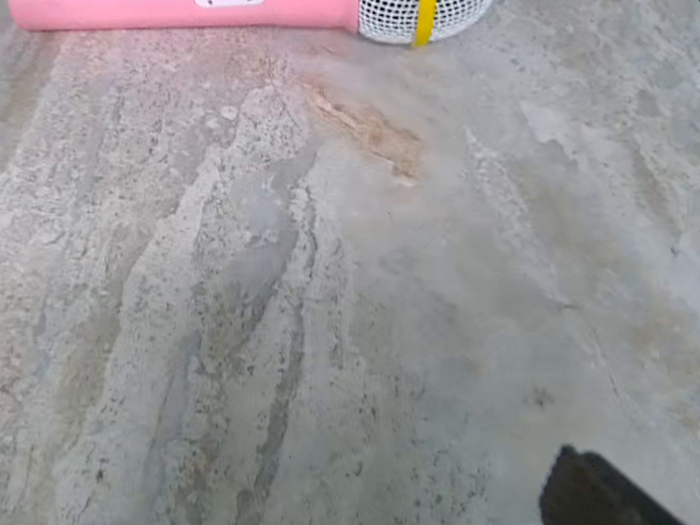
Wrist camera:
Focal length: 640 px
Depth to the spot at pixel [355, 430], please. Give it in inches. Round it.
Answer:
7 inches
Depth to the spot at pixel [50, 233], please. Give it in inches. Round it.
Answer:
8 inches
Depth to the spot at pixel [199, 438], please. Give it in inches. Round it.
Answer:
7 inches
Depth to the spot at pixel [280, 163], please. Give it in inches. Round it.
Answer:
9 inches
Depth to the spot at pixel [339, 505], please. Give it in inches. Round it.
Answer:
7 inches
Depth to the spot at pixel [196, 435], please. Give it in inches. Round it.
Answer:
7 inches
